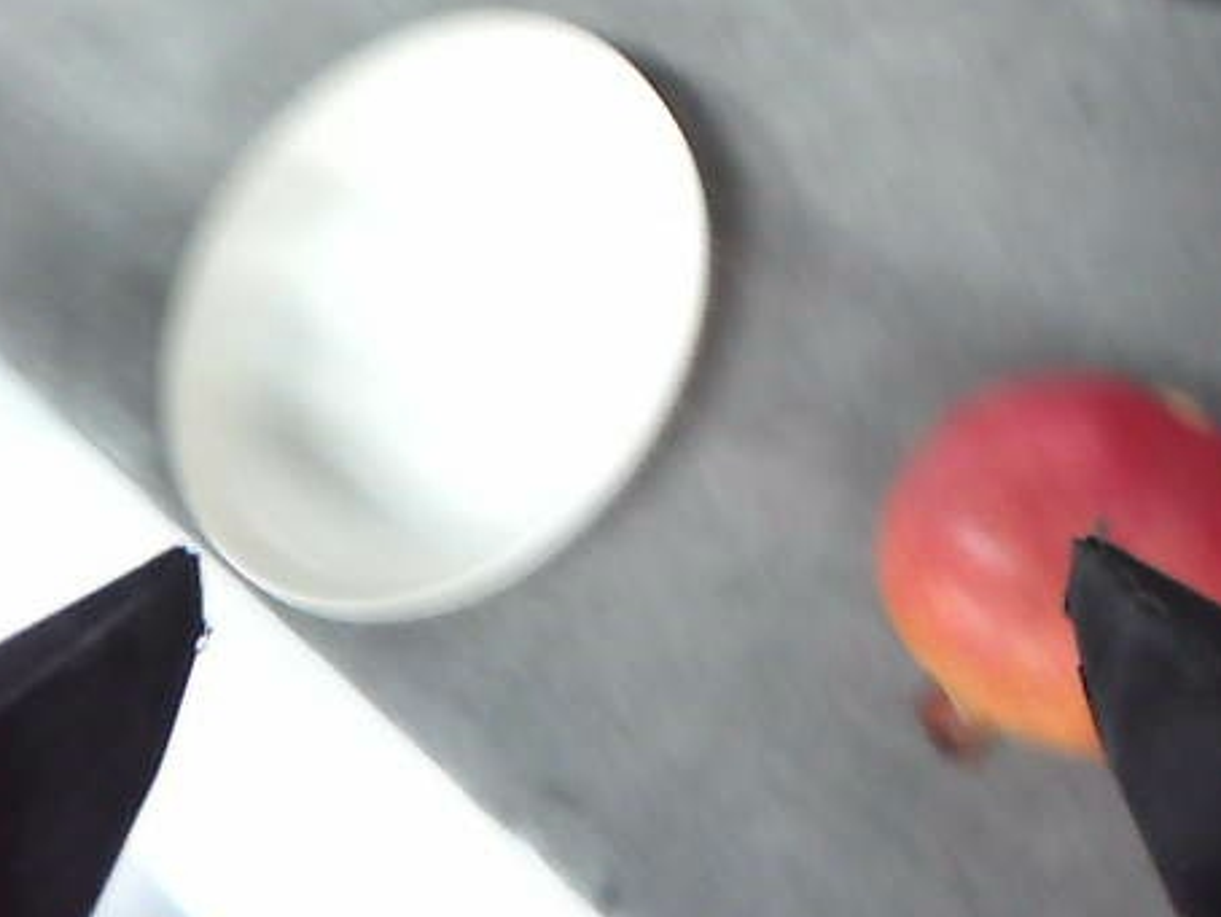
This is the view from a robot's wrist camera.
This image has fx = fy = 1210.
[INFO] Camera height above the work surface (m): 0.314
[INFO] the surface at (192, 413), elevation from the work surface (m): 0.021
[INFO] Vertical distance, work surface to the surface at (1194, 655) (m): 0.211
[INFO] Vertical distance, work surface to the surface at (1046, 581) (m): 0.068
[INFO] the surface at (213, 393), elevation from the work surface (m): 0.017
